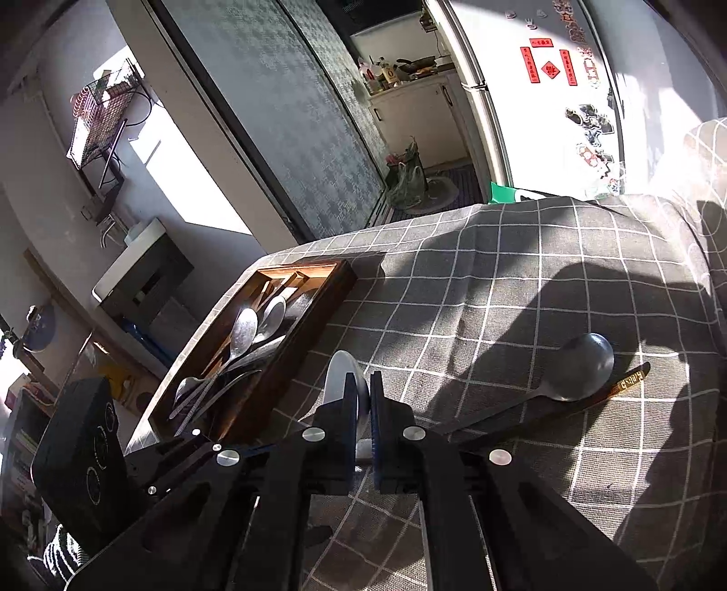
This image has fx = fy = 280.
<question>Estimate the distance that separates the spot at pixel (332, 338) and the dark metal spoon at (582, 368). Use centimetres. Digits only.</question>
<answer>20.8</answer>
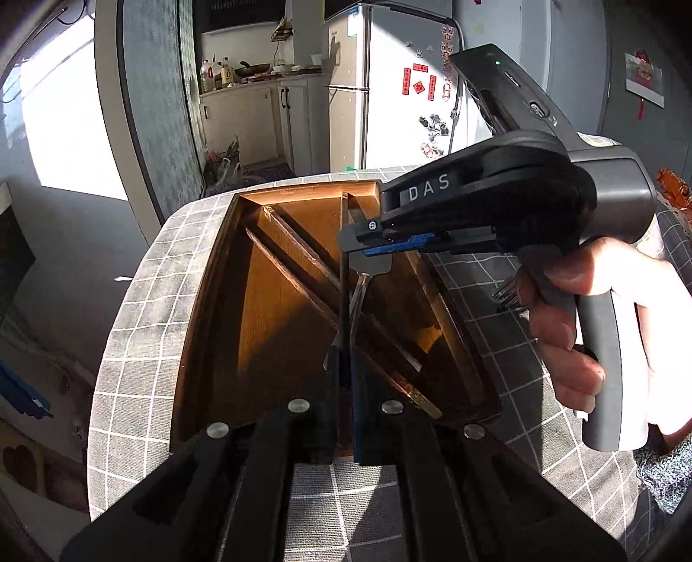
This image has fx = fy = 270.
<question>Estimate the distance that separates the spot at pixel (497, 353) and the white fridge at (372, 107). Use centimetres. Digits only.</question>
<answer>81.1</answer>
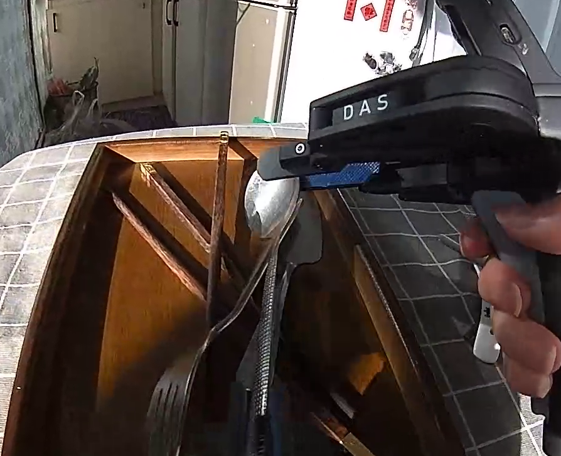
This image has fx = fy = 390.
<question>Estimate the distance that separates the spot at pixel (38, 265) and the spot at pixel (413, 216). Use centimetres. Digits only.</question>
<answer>27.8</answer>
